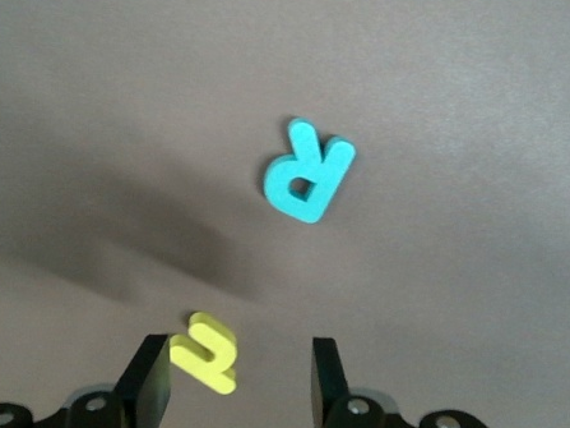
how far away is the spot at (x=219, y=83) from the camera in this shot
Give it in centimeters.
17.1 cm
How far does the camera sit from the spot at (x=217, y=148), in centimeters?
18.0 cm
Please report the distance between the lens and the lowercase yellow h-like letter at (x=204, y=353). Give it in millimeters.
209 mm
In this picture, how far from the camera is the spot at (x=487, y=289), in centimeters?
21.2 cm
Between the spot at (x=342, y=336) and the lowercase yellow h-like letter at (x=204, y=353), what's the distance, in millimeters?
59 mm
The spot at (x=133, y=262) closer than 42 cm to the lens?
yes
